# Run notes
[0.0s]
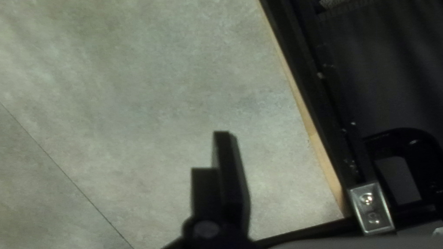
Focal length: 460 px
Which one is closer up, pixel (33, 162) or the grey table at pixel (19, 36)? grey table at pixel (19, 36)
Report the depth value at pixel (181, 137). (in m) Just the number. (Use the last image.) 0.282
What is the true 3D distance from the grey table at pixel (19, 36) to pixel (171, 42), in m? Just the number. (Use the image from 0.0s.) 0.083
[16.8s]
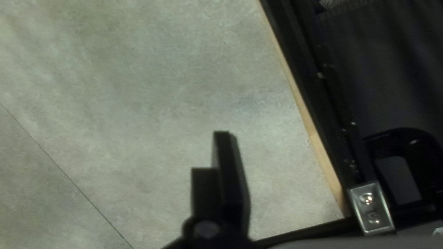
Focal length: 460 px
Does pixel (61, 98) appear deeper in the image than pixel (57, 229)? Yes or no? no
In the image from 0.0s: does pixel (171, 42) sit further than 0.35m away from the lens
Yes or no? no
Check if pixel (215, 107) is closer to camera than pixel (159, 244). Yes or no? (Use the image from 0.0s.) yes
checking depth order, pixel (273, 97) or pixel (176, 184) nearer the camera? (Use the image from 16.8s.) pixel (273, 97)
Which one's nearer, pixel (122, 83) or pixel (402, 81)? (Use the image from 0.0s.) pixel (122, 83)
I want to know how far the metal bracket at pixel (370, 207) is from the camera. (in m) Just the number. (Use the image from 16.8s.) 0.302
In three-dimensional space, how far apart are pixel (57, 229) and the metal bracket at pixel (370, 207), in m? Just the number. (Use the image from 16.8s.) 0.225
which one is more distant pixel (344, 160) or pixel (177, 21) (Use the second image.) pixel (344, 160)
